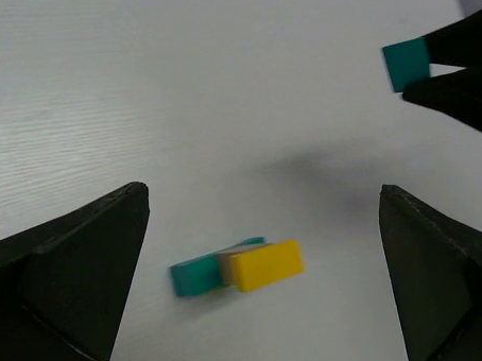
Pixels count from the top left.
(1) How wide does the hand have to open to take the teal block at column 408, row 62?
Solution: Best guess: 27 millimeters.
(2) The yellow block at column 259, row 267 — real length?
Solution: About 51 millimeters, I think.
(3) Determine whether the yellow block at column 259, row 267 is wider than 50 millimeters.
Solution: No.
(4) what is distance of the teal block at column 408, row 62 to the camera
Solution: About 264 millimeters from the camera.
